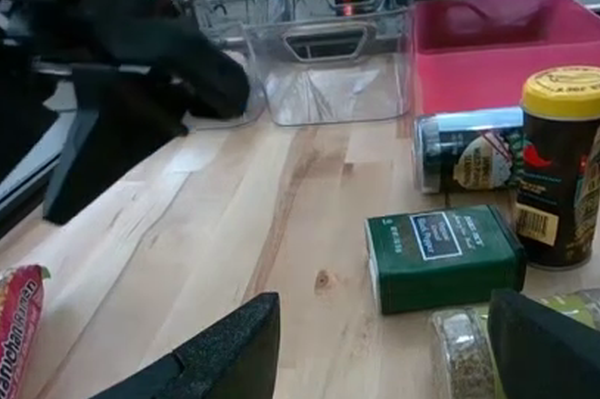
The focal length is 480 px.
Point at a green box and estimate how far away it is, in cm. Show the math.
Position in the image: (447, 252)
Edge pixels: (371, 267), (521, 247)
Span in the image = √((521 - 371)² + (267 - 247)²) = 151 px
Actual span ≈ 8.2 cm
Distance from the camera = focal length × actual span / span in the image = 480 × 8.2 / 151 = 26.1 cm
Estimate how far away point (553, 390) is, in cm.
7.9
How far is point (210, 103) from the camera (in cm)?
22.9
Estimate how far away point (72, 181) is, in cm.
22.4
